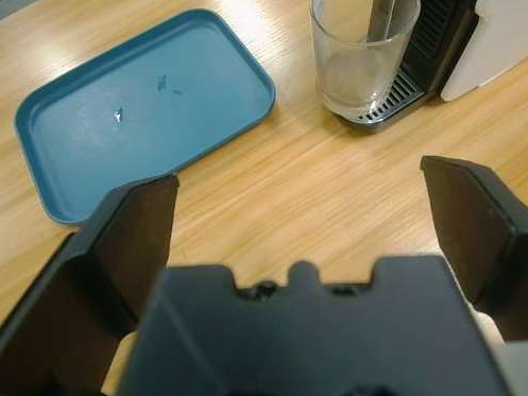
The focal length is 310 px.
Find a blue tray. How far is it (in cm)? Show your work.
Position in the image: (145, 108)
Edges: (31, 171), (248, 52)
Span in pixels = √((248 - 31)² + (171 - 52)²) = 247 px
Real span ≈ 23.9 cm
Depth = focal length × real span / span in pixels = 310 × 23.9 / 247 = 30.0 cm
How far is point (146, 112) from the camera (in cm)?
31.8
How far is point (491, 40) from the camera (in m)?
0.237
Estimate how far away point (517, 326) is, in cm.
7.7
